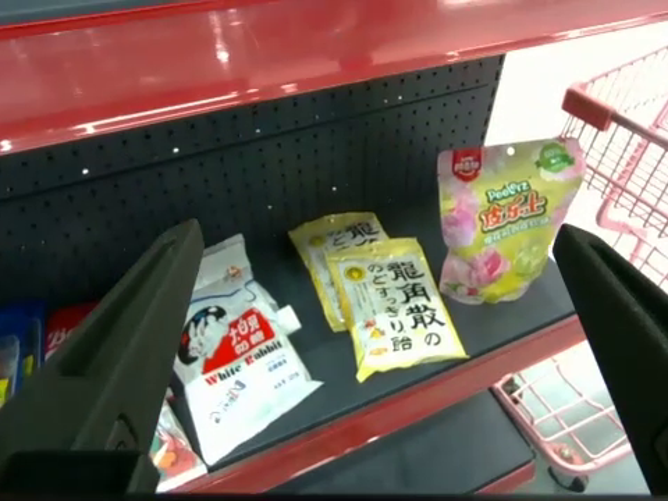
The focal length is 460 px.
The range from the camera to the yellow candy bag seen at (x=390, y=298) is 56.8 centimeters.
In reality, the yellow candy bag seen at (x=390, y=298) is 12.5 centimeters wide.
